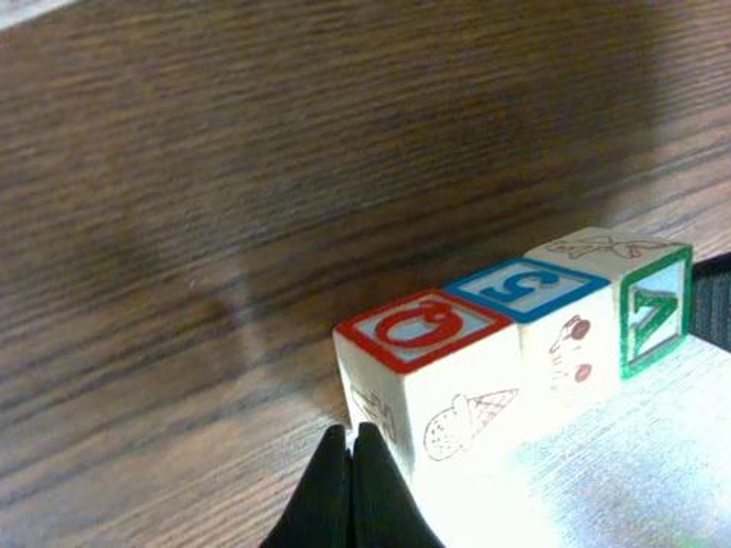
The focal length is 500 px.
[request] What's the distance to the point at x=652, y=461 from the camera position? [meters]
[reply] Roughly 0.209 m.
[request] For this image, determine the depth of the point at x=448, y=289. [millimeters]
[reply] It's roughly 124 mm from the lens.
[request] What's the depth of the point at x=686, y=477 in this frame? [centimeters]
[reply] Its depth is about 22.7 cm.
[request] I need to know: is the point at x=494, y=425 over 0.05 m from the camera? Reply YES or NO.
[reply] YES
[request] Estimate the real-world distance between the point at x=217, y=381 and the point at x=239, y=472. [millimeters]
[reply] Straight line: 24 mm.
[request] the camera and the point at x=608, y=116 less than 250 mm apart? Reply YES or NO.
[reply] YES
